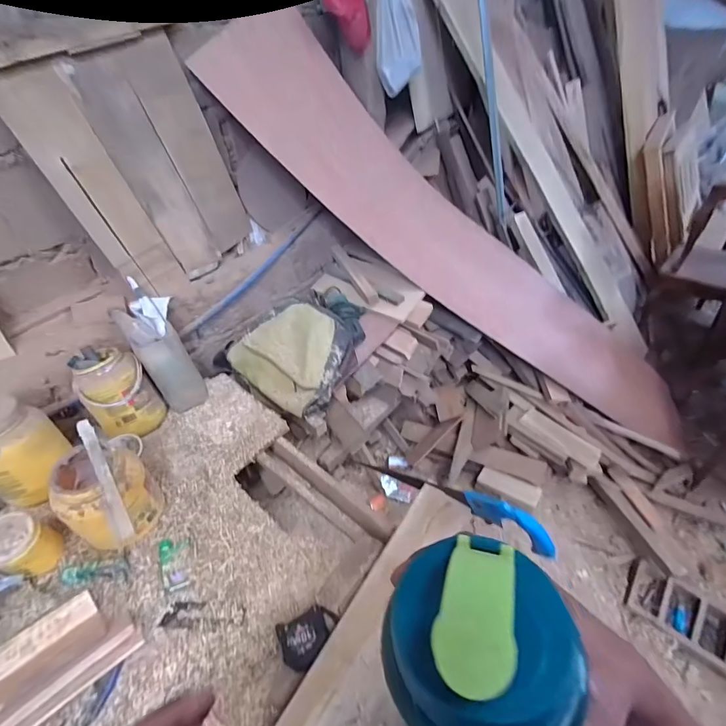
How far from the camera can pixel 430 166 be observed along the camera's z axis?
1.904 m

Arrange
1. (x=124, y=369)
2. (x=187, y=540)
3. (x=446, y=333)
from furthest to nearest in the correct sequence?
1. (x=446, y=333)
2. (x=124, y=369)
3. (x=187, y=540)

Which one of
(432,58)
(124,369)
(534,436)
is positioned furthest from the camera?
(432,58)

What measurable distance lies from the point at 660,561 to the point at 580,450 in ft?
1.422

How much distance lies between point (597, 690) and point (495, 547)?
0.102m

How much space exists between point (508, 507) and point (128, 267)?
44.48 inches

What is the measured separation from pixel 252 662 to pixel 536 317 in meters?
1.691

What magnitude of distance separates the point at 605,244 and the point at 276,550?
2392 mm

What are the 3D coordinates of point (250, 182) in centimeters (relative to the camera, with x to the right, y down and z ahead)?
(-40.0, -64.3, 138.1)

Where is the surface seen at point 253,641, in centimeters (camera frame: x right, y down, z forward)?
(-20.2, 51.2, 71.3)

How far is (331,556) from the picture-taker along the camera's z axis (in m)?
0.831

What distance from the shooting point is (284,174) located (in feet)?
4.778

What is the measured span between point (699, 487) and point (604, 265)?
116.9 cm

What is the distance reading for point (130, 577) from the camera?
0.776 metres

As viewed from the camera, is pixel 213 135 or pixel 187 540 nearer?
pixel 187 540

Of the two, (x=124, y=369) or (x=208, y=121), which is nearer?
(x=124, y=369)

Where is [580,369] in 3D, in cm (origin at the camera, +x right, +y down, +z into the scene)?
(100.8, 2.9, 179.4)

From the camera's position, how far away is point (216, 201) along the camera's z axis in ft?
4.214

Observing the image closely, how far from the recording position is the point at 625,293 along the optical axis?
2.137 meters

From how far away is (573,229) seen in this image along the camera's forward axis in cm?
200.6

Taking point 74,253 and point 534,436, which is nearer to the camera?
point 74,253

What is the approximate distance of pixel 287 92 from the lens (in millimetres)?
1262

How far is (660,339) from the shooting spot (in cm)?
235.6
